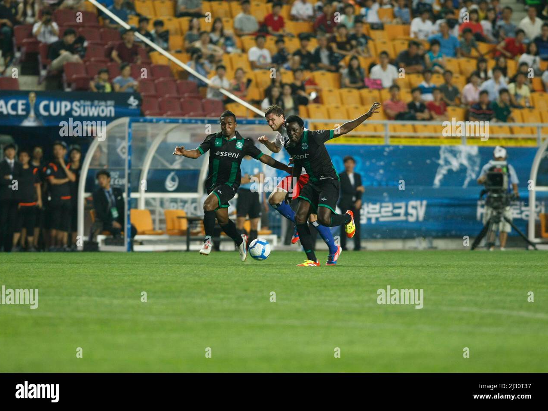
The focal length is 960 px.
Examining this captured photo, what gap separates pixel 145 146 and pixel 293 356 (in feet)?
52.9

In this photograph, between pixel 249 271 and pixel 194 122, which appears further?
pixel 194 122

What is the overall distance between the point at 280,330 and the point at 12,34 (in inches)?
645

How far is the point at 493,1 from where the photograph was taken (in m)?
29.9

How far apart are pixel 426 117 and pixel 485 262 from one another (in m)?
9.22

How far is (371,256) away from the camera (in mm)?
18361

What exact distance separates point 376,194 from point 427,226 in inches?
56.5

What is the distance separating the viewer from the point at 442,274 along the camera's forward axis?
12720 millimetres

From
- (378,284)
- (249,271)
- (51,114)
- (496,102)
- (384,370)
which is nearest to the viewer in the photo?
(384,370)

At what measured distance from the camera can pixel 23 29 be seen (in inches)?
848

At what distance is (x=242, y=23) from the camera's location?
2572 centimetres

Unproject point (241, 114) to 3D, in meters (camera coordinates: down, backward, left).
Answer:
(-2.19, -23.11, 0.78)

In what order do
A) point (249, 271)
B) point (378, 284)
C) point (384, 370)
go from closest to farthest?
point (384, 370) < point (378, 284) < point (249, 271)

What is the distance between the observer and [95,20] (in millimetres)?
22778

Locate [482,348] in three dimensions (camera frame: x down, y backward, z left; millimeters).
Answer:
(939, -6349, -1377)

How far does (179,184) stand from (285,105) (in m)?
3.19

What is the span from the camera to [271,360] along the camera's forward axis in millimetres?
5930

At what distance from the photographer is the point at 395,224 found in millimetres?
22205

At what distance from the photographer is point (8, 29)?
21434mm

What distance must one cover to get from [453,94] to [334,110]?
3.73 meters

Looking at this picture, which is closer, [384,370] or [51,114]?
[384,370]

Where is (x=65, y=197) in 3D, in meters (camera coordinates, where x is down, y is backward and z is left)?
(-0.17, -20.50, 4.43)

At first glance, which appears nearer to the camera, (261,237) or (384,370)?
(384,370)
